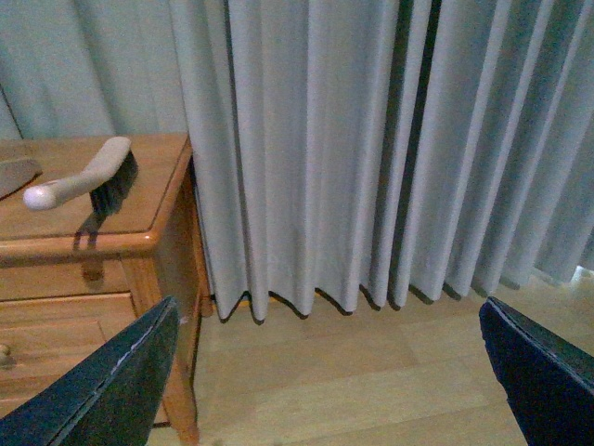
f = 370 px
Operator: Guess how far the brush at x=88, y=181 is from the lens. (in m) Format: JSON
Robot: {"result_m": 0.416}
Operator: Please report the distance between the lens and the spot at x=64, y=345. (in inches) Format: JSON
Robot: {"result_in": 21.5}
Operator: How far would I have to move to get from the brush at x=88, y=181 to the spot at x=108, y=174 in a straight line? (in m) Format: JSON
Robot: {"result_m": 0.055}
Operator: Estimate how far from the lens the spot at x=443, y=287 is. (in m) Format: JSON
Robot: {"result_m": 1.175}
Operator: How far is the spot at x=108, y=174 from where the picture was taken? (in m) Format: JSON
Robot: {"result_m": 0.469}
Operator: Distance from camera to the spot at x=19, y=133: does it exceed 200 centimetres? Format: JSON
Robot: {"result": false}
